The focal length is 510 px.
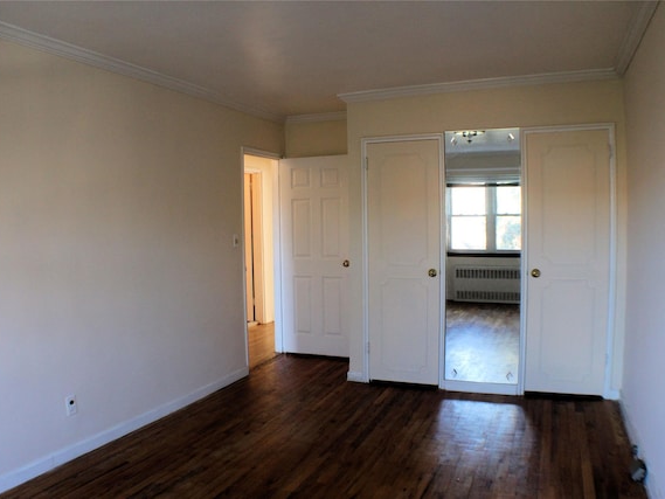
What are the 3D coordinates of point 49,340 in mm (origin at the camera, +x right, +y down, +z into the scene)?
(-1630, 525, 2869)

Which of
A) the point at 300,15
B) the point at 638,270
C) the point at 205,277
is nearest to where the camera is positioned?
the point at 300,15

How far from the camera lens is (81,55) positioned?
3013 millimetres

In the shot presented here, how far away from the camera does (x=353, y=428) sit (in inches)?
137

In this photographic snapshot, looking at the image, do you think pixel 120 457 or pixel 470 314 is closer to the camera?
pixel 120 457

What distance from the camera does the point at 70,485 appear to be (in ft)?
8.91

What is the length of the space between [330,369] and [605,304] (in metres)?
2.41

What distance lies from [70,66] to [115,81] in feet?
1.10

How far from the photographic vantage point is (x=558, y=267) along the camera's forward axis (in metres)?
3.98

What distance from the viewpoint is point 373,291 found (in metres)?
4.40

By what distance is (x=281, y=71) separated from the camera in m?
3.62

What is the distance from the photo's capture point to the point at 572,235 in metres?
3.94

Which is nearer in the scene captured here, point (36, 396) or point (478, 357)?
point (36, 396)

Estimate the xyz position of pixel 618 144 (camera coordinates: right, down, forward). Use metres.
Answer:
(2.12, -0.78, 3.81)

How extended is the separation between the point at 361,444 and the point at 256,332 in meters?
3.32

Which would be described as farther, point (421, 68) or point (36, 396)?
point (421, 68)

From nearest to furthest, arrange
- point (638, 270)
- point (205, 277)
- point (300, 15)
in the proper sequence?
1. point (300, 15)
2. point (638, 270)
3. point (205, 277)

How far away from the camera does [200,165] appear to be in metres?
4.06

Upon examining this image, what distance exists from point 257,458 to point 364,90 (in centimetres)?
290

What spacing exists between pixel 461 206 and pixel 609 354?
161 cm

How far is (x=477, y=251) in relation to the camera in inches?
173

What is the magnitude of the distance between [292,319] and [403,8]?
3488 mm

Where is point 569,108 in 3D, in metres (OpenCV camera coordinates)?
(1.80, -1.07, 3.88)
